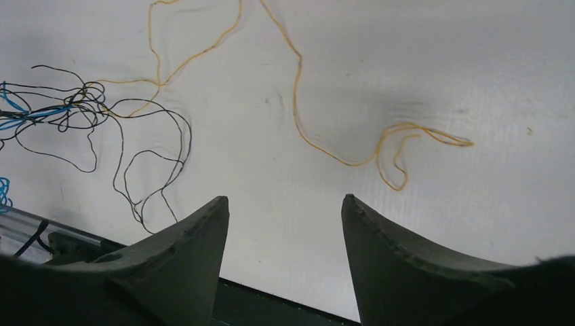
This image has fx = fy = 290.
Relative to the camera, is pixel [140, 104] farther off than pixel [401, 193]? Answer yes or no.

yes

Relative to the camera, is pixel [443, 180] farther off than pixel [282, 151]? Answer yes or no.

no

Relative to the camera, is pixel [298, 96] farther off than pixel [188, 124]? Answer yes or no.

no

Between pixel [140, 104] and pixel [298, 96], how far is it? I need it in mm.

about 215 mm

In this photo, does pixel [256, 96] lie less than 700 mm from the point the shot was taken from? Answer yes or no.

yes

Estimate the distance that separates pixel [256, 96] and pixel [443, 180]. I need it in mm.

about 197 mm

